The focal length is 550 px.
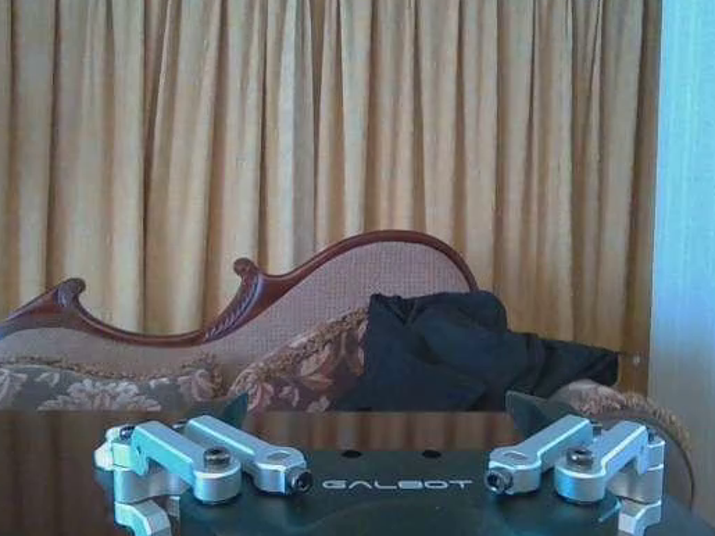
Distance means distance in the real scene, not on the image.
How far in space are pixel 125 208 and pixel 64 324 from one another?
67.5 centimetres

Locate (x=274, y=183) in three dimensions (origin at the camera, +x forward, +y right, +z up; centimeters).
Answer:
(230.6, -35.2, 35.5)

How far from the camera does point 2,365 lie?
1507 millimetres

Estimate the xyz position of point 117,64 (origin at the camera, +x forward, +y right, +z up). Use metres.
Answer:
(2.257, -1.001, 0.848)

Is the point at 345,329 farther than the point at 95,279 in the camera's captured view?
No

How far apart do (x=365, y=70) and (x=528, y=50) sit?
0.739m

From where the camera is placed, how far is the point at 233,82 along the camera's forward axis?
2.308 metres

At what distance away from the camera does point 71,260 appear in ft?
7.477

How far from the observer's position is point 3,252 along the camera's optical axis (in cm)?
223.8

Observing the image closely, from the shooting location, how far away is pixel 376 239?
6.057 ft

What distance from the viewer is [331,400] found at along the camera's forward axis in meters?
1.514

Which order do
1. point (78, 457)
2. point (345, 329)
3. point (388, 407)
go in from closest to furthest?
1. point (78, 457)
2. point (388, 407)
3. point (345, 329)

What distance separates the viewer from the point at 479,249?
94.97 inches

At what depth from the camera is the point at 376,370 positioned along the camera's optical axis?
123.4 cm

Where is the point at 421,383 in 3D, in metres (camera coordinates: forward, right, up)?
(1.130, 0.133, -0.242)

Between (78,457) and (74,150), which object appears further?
(74,150)

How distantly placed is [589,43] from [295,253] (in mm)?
1628

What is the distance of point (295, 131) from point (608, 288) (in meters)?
1.578

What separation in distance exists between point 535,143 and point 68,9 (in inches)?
81.58

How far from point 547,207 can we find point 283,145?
1.209 m

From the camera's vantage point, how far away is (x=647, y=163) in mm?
2463

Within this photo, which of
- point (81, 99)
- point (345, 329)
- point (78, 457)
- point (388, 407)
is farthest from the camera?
point (81, 99)
